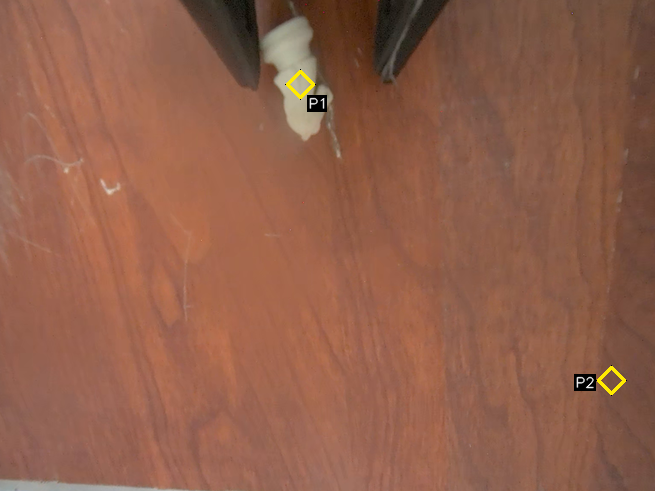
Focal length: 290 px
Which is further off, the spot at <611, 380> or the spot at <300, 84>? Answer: The spot at <611, 380>.
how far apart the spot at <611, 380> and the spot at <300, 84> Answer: 160 mm.
